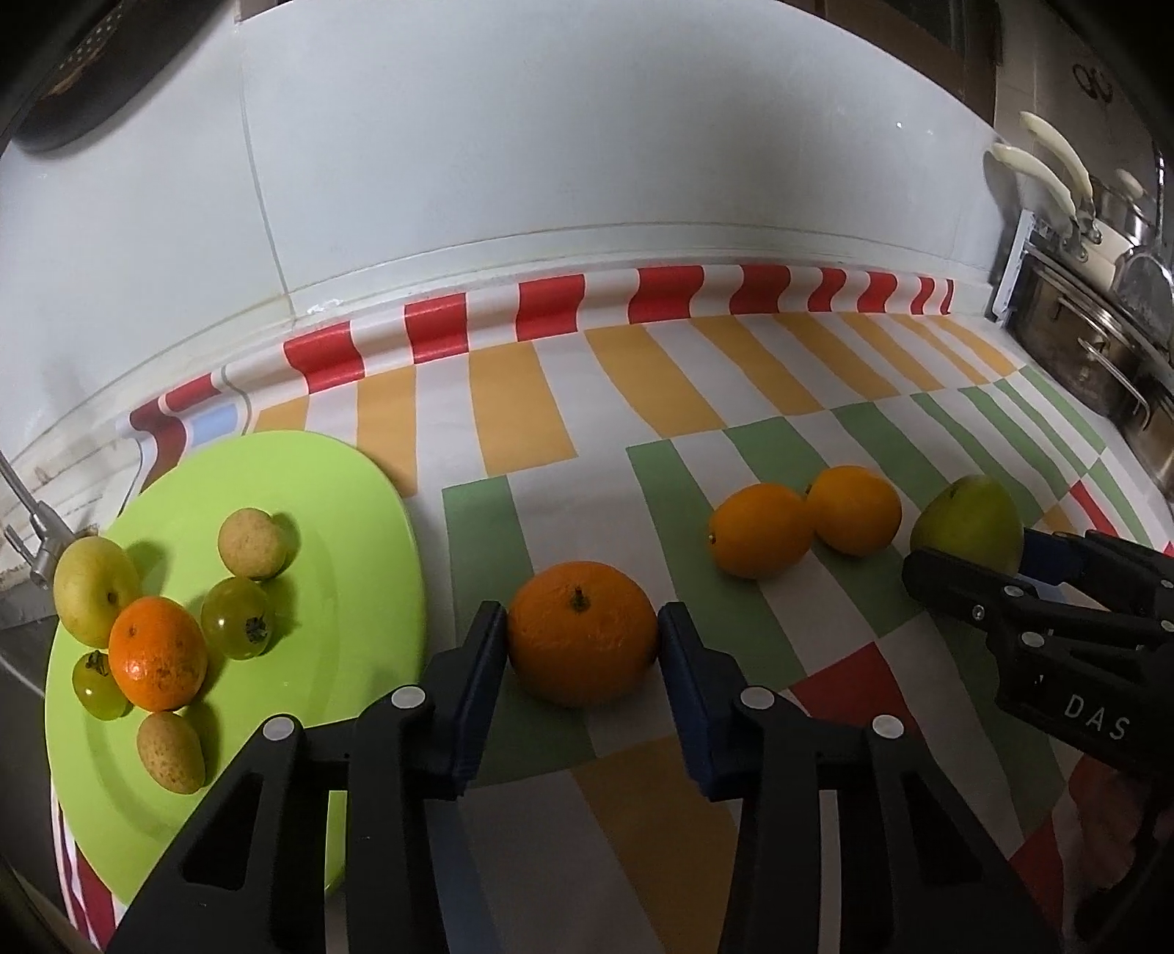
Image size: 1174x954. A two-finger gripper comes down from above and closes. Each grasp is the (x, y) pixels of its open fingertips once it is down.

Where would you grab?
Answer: [[710, 500], [802, 603]]

